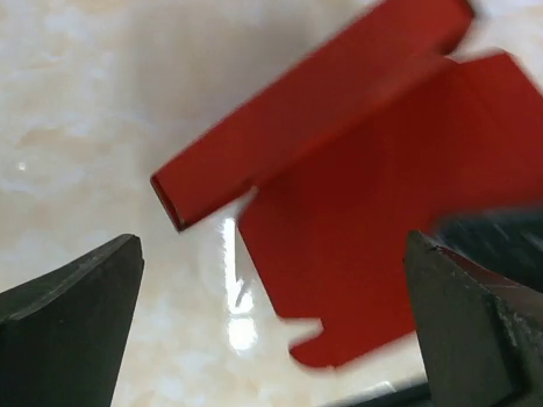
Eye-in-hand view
- How far is the spot at <173, 307> from the spot at <66, 366>? In millimetres, please.
- From the spot at <173, 307> to the spot at <66, 366> it is 154 mm.
- The spot at <452, 335> and the spot at <264, 140>: distance? In millimetres, please.
- A straight line from the spot at <452, 335> to the spot at <264, 140> would be 107 mm long.
- How far away from the viewer does the spot at <104, 33> sit? In millimetres, please.
- The spot at <104, 33> appears at a camera distance of 218 mm.
- distance from camera to the spot at <452, 335>? In millimetres, please.
- The camera sees the spot at <452, 335> at a depth of 109 mm.
- Is the spot at <66, 366> out past 50 mm from the camera? Reply YES or NO.
- YES
- What's the depth to the spot at <173, 307>? In millimetres, please.
- Measured from the camera, the spot at <173, 307> is 249 mm away.
- which is deeper the spot at <264, 140> or the spot at <138, 192>
- From the camera's viewpoint, the farther of the spot at <264, 140> and the spot at <138, 192> is the spot at <138, 192>.
- At what distance from the camera does the spot at <147, 261> appear? In millimetres, please.
- The distance from the camera to the spot at <147, 261> is 240 mm.
